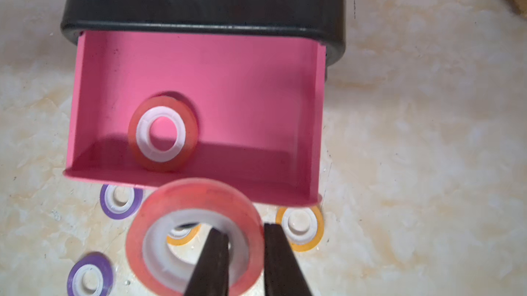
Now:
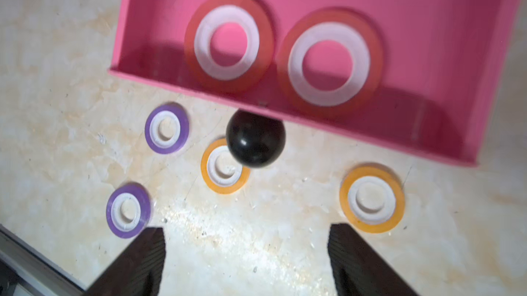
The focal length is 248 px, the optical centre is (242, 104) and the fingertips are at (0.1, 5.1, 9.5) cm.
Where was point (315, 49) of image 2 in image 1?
[225, 129]
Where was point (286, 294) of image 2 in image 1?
out of view
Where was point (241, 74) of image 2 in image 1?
[175, 155]
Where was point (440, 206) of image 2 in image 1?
[349, 217]
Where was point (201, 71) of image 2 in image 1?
[144, 157]
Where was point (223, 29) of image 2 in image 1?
[158, 122]
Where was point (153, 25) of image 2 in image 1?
[99, 125]
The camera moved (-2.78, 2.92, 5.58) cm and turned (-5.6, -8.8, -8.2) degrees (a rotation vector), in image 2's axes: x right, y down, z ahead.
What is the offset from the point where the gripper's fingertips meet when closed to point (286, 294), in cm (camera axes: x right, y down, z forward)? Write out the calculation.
Match in image 1: out of view, so can't triangulate
Estimated depth ≈ 24.5 cm
Right of the camera ≈ 4.3 cm
Down from the camera ≈ 17.6 cm
From the fingertips = (right, down, depth) - fingertips = (4.3, 17.6, 24.5) - (0.1, 5.1, 9.5) = (4.2, 12.5, 15.0) cm
Would closing now pinch that exact spot? no
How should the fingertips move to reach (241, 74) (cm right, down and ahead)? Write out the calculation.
Match in image 1: (175, 155)
Lens distortion: small, but non-square pixels can throw off triangulation
Estimated depth ≈ 14.9 cm
Right of the camera = (x - centre x) · depth / focal length = (241 - 242) · 14.9 / 248 = -0.1 cm
Down from the camera = (y - centre y) · depth / focal length = (74 - 104) · 14.9 / 248 = -1.8 cm
From the fingertips = (right, down, depth) - fingertips = (-0.1, -1.8, 14.9) - (0.1, 5.1, 9.5) = (-0.2, -6.9, 5.4) cm
Would closing now pinch that exact spot? no
